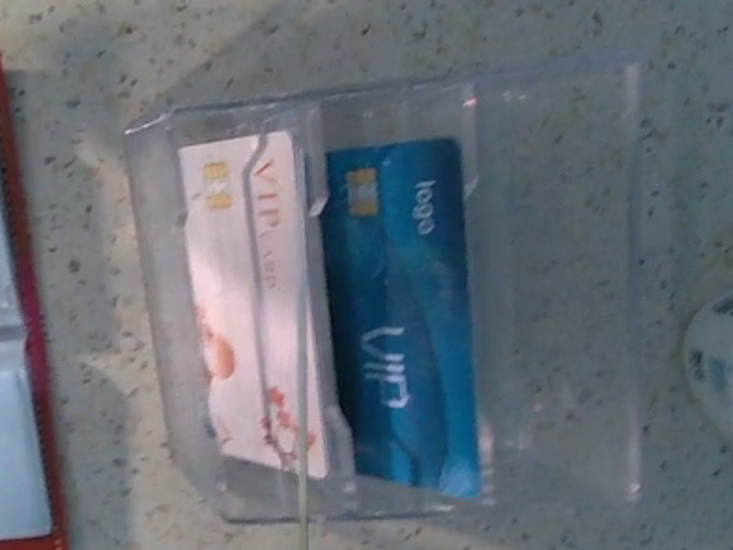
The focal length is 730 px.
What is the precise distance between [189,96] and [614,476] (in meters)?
0.18

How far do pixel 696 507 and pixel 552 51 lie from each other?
0.506 ft

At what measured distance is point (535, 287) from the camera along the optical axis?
22.9cm

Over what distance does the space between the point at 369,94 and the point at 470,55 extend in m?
0.03

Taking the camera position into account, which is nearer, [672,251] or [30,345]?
[30,345]

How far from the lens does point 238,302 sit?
0.18 metres

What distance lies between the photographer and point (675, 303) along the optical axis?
23.6 centimetres

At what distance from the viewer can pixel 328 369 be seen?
0.18 meters

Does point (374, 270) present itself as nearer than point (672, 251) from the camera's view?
Yes

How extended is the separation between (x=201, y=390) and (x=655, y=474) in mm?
151

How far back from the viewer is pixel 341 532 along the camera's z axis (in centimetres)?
23.2

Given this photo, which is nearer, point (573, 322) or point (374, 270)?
point (374, 270)

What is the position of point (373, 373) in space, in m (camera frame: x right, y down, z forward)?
(0.001, 0.024, 0.180)

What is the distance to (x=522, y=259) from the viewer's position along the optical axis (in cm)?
22.7

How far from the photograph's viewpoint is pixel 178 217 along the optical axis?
0.21m

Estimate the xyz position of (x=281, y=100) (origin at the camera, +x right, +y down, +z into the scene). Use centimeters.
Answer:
(-2.5, -4.9, 21.1)

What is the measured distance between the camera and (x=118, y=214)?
209 mm
